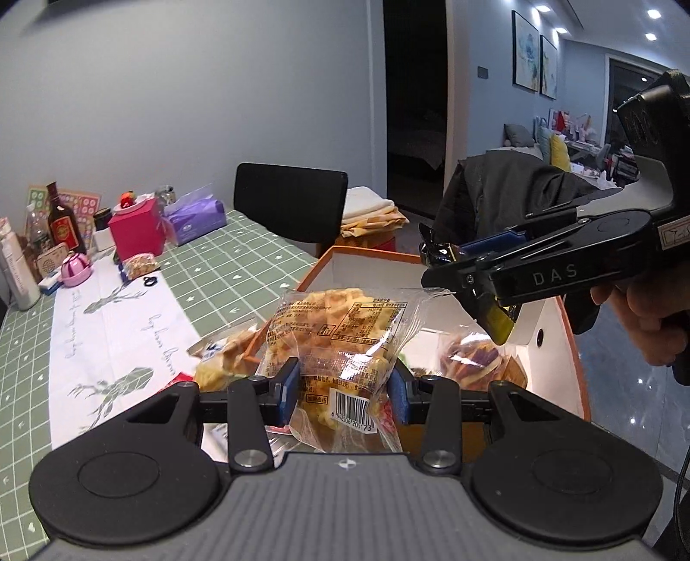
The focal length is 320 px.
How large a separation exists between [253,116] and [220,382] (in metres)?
1.009

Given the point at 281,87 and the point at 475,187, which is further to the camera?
the point at 281,87

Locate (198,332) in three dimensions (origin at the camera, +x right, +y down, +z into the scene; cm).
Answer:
(-23.2, 7.0, 46.4)

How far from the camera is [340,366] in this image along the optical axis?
0.136 meters

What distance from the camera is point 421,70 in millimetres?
2211

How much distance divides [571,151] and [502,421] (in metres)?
4.442

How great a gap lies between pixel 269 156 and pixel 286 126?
0.450ft

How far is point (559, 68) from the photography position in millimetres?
2781

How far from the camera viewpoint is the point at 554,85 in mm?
2849

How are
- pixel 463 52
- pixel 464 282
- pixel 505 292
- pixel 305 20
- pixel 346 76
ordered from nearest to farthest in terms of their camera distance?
pixel 505 292 < pixel 464 282 < pixel 305 20 < pixel 346 76 < pixel 463 52

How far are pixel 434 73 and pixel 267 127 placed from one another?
1899 mm

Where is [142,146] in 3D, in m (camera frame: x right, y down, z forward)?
(-0.640, -0.445, 0.789)

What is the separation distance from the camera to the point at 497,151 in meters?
0.743

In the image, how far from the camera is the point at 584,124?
322.3 centimetres

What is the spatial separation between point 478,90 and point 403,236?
131.2 centimetres

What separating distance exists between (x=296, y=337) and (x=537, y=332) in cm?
35.2

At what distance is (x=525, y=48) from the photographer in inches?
83.87

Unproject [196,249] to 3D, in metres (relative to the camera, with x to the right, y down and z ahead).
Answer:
(-0.358, -0.092, 0.706)

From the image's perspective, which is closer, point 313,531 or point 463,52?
point 313,531

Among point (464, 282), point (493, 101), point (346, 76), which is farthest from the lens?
point (493, 101)

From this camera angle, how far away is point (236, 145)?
3.329 feet

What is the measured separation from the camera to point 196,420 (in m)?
0.083

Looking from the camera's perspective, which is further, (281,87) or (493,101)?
(493,101)
